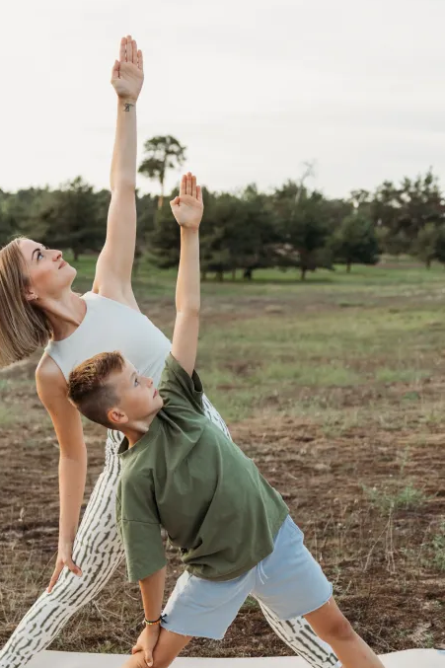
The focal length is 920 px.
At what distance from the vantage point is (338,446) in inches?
349

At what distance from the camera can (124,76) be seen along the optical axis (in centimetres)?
361

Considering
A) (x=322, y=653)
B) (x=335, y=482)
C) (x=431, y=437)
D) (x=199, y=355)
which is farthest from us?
(x=199, y=355)

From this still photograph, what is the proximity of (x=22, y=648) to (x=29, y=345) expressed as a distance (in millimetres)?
1296

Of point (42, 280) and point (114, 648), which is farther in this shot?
point (114, 648)

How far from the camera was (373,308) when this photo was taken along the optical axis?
2897cm

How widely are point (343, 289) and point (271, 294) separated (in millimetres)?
3733

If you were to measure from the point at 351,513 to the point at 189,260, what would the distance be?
383 cm

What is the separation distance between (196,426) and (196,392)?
0.16 m

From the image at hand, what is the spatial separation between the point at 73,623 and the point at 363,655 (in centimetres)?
194

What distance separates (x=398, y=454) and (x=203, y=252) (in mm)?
40648

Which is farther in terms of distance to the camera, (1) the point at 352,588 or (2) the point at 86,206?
(2) the point at 86,206

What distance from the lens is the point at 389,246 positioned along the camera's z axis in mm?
75307

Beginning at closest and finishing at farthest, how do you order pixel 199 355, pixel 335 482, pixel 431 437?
pixel 335 482 < pixel 431 437 < pixel 199 355

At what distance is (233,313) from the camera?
2852 centimetres

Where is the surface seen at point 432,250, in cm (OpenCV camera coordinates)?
(1258, -502, 5591)

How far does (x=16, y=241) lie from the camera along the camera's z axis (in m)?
3.23

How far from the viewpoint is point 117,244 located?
349cm

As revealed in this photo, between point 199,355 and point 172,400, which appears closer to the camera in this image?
point 172,400

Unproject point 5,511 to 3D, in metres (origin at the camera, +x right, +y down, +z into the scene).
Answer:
(-1.61, 1.32, 6.73)

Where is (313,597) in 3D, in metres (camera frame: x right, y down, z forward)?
(0.31, 0.91, 3.19)

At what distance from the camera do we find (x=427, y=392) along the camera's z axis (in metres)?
12.1

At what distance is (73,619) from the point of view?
4.80 meters
